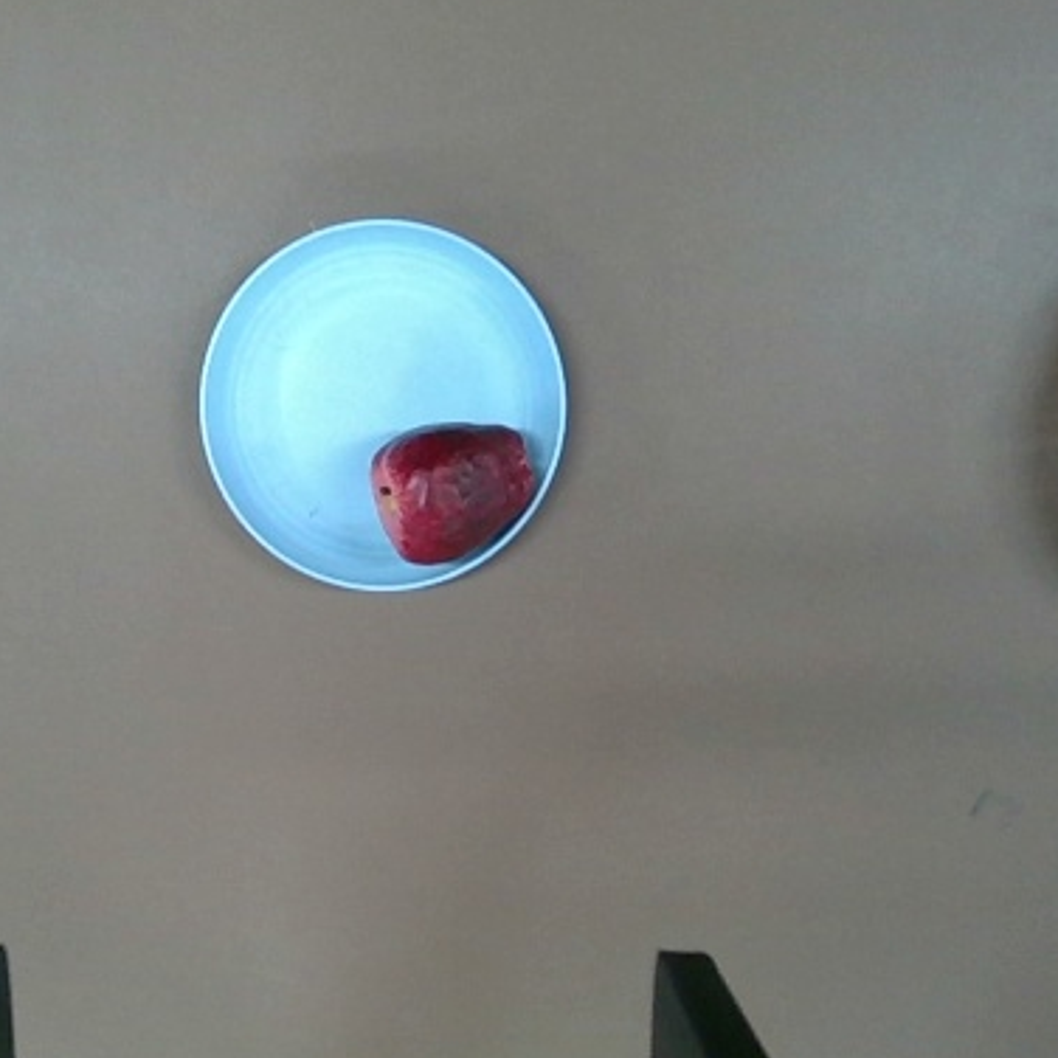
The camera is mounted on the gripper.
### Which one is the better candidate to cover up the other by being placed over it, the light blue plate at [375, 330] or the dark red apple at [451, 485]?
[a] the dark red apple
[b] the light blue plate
[b] the light blue plate

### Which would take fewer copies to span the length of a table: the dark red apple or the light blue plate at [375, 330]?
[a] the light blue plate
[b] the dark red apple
[a] the light blue plate

